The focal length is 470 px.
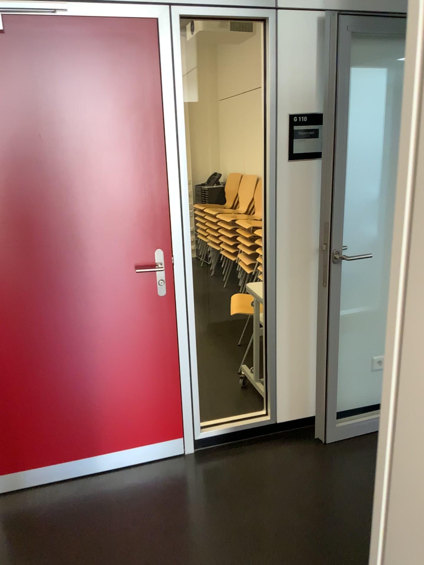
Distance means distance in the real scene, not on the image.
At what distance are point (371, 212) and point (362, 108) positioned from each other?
0.53m

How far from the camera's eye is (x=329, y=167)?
2.24 m

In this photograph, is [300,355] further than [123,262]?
Yes

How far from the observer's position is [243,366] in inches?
126

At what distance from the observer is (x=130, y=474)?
236 cm

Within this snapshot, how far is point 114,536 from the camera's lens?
198 centimetres

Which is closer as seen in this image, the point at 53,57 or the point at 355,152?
the point at 53,57

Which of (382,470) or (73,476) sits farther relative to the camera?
(73,476)

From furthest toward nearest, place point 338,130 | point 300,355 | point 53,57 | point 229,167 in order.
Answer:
1. point 229,167
2. point 300,355
3. point 338,130
4. point 53,57

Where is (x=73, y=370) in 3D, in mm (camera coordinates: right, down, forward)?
(-650, 445, 2209)

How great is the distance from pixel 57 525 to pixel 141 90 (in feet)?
6.27

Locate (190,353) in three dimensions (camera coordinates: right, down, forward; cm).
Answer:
(-11, 38, 235)

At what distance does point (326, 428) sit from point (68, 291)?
1.53 m

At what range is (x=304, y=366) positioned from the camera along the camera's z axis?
8.46 ft

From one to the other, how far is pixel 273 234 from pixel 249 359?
1.19 meters

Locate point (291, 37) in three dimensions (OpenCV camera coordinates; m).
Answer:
(0.36, -1.06, 2.09)

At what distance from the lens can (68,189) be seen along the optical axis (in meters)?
2.00

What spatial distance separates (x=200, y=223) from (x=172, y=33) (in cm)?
254

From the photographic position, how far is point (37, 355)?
2.14 meters

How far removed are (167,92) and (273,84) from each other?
0.51m

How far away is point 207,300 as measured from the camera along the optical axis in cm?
459

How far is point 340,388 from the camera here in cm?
263

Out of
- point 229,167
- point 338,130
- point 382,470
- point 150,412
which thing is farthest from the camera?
point 229,167
